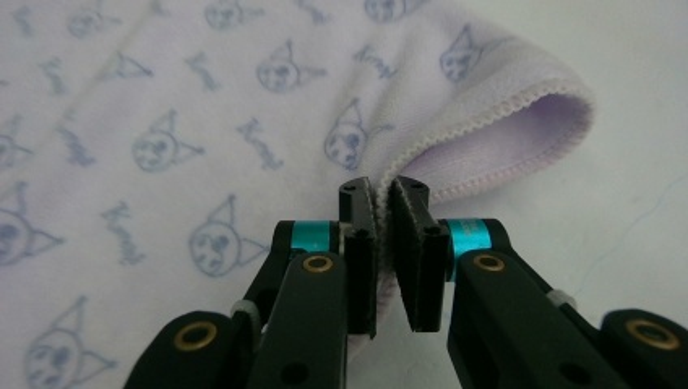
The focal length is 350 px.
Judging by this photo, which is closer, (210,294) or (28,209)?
(210,294)

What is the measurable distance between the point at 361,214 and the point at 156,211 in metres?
0.09

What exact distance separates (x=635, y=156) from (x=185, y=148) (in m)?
0.17

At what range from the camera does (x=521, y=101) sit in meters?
0.10

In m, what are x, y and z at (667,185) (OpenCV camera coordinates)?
(0.111, -0.003, 0.120)

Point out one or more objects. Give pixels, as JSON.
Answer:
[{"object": "hem", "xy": [489, 122]}]

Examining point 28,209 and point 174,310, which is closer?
point 174,310

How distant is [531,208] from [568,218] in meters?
0.01

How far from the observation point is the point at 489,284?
2.53 inches

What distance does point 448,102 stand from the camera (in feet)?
0.40

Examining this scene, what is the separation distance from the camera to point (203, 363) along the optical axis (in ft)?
0.17

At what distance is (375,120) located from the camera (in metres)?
0.13

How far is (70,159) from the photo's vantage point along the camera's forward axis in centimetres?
14.7

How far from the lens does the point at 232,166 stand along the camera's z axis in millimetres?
138

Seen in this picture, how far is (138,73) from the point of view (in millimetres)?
165

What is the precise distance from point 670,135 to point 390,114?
0.10 meters

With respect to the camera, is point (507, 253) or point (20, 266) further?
point (20, 266)

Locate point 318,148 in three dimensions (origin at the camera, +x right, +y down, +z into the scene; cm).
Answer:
(-1.0, -1.8, 13.8)
